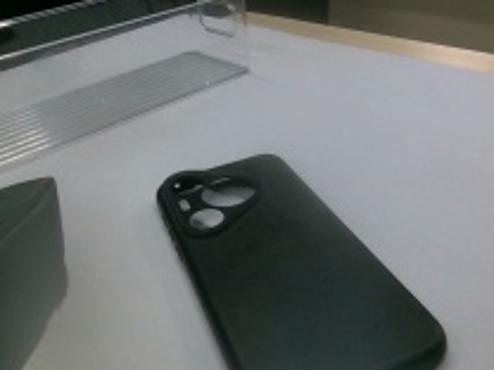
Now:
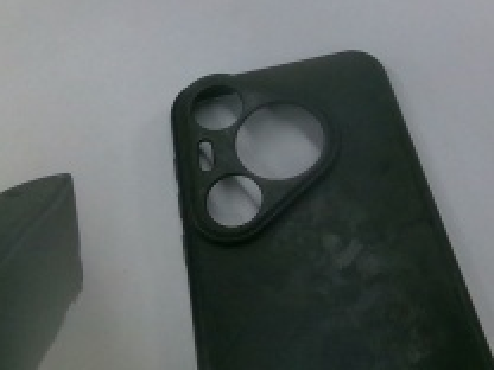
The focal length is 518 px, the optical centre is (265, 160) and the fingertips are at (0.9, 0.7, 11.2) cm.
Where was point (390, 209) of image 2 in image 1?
[302, 214]
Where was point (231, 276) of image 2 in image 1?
[212, 250]
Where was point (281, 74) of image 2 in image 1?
[223, 167]
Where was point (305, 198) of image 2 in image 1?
[248, 212]
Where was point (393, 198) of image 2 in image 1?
[302, 208]
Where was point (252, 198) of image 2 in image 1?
[217, 219]
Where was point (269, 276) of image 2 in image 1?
[237, 250]
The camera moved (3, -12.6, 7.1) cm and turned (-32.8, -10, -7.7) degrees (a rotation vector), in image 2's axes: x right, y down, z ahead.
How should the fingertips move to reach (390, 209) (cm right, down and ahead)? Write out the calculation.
Same point in image 1: (302, 214)
Lens distortion: small
Without the rotation = (302, 214) rotated by (32.8, 10, 7.7) degrees = (421, -93)
Parallax in y = -93 - 209 = -302 px
Pixels from centre = -93 - 160 = -253 px
Depth = (focal length · move down - pixels from centre · move ahead) / parallax = (518 · (-12.6) - (-253) · 7.1) / (-302) = (-6526.8 - (-1796.3)) / (-302) = -4730.5 / (-302) = 15.7 cm
Right of the camera = (x - centre x) · depth / focal length = (390 - 265) · 15.7 / 518 = 3.8 cm
Down from the camera = (y - centre y) · depth / focal length = (209 - 160) · 15.7 / 518 = 1.5 cm
From the fingertips = (right, down, depth) - fingertips = (3.8, 1.5, 15.7) - (0.9, 0.7, 11.2) = (2.9, 0.8, 4.5) cm
Would closing now pinch that exact spot? no
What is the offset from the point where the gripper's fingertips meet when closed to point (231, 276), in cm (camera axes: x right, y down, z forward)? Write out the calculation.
Same point in image 1: (212, 250)
Lens distortion: small
Without the rotation = (212, 250) rotated by (32.8, 10, 7.7) degrees = (314, -61)
Parallax in y = -61 - 276 = -337 px
Pixels from centre = -61 - 160 = -221 px
Depth = (focal length · move down - pixels from centre · move ahead) / parallax = (518 · (-12.6) - (-221) · 7.1) / (-337) = (-6526.8 - (-1569.1)) / (-337) = -4957.7 / (-337) = 14.7 cm
Right of the camera = (x - centre x) · depth / focal length = (231 - 265) · 14.7 / 518 = -1.0 cm
Down from the camera = (y - centre y) · depth / focal length = (276 - 160) · 14.7 / 518 = 3.3 cm
From the fingertips = (right, down, depth) - fingertips = (-1.0, 3.3, 14.7) - (0.9, 0.7, 11.2) = (-1.9, 2.6, 3.5) cm
Would closing now pinch that exact spot? no
